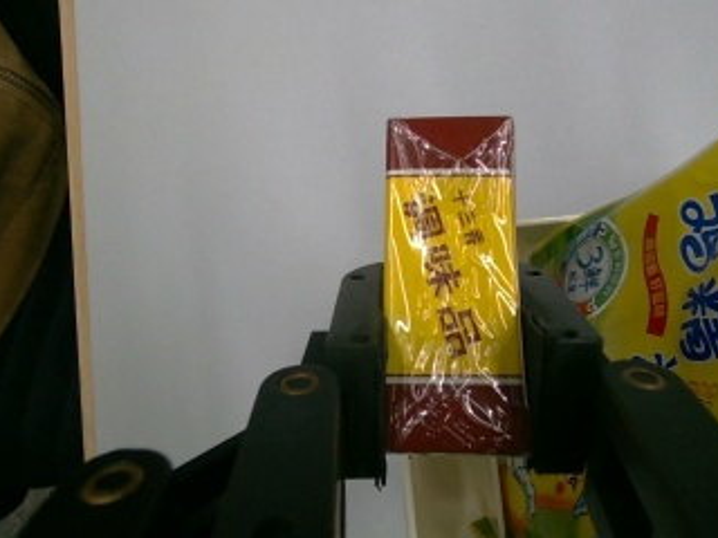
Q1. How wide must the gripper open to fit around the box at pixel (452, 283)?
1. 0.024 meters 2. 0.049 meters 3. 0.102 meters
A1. 1

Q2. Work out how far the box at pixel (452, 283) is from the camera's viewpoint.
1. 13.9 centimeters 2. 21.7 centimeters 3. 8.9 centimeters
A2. 3

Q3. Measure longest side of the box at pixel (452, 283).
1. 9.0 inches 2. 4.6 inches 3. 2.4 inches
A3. 3

